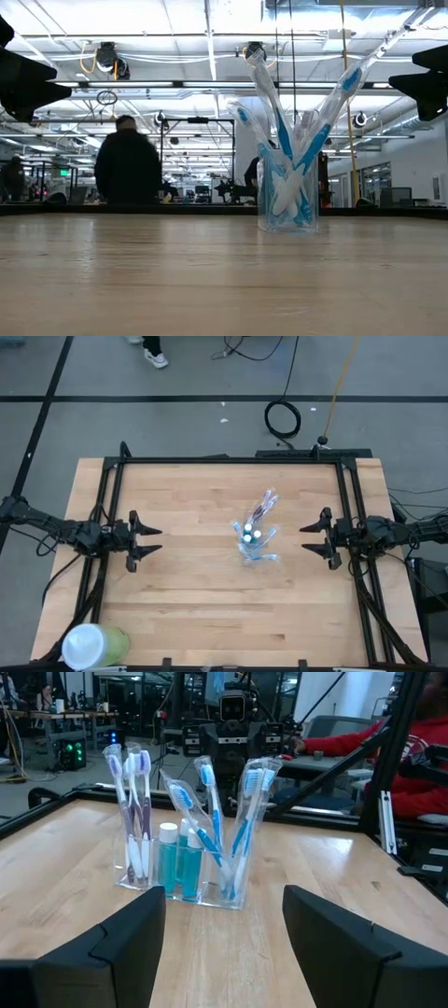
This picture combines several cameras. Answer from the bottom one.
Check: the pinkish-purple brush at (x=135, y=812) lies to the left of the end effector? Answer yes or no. yes
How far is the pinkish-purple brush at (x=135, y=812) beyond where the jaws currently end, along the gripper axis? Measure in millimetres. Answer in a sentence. The forward distance from the fingertips along the tool axis to the pinkish-purple brush at (x=135, y=812) is 315 mm.
